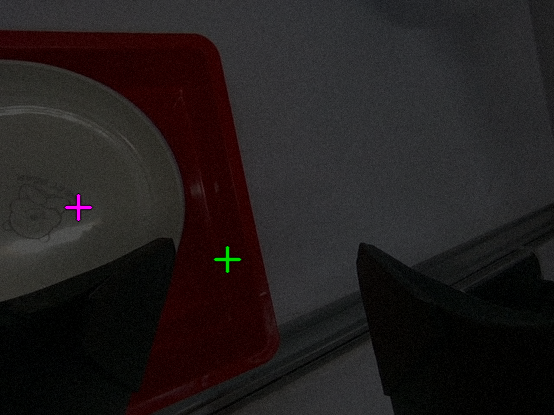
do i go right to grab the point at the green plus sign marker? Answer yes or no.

No

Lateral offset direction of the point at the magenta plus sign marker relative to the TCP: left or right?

Left

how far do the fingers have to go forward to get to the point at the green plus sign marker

9.7 centimetres

